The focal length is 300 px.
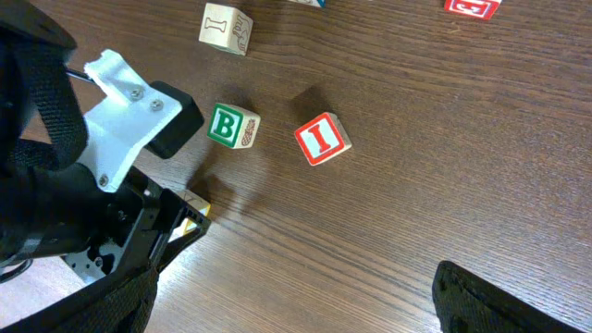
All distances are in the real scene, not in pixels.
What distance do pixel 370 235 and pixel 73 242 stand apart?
0.20 meters

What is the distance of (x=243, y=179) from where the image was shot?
281 millimetres

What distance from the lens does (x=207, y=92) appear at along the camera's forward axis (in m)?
0.29

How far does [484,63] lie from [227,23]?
193 mm

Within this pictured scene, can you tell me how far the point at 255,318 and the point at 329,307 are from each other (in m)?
0.08

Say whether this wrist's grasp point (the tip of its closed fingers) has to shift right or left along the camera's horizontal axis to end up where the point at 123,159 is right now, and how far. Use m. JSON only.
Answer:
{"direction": "left", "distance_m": 0.095}

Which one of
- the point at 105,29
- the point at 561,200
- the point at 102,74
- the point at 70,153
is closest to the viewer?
the point at 70,153

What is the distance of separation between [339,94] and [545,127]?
14.1 centimetres

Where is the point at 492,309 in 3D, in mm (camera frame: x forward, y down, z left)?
(68, 33, -45)

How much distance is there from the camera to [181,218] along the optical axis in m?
0.20

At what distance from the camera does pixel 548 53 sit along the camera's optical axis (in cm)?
19.4

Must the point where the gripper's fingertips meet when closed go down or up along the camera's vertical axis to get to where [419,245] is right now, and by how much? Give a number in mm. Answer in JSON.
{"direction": "down", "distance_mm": 27}

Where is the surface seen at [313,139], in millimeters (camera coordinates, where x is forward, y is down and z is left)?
(222, -19, -15)

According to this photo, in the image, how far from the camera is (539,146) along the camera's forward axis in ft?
0.66

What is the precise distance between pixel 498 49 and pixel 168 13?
11.32 inches

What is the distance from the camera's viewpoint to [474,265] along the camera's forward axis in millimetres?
219

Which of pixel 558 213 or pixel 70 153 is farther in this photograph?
pixel 558 213

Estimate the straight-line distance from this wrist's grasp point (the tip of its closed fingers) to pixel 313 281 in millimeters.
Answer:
185

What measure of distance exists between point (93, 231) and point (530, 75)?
0.30m

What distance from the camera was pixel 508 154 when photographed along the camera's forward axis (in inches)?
8.13

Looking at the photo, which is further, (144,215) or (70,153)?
(144,215)

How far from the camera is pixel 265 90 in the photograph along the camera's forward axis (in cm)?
26.5

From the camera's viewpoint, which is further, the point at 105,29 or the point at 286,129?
the point at 105,29

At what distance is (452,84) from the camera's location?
0.704 ft

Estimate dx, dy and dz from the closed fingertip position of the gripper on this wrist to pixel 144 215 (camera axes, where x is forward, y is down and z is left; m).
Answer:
(0.085, -0.004, 0.089)

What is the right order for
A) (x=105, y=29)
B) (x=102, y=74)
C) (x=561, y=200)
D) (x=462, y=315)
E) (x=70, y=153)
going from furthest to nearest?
1. (x=105, y=29)
2. (x=561, y=200)
3. (x=102, y=74)
4. (x=70, y=153)
5. (x=462, y=315)

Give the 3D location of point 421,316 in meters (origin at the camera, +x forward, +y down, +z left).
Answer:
(0.236, 0.120, -0.101)
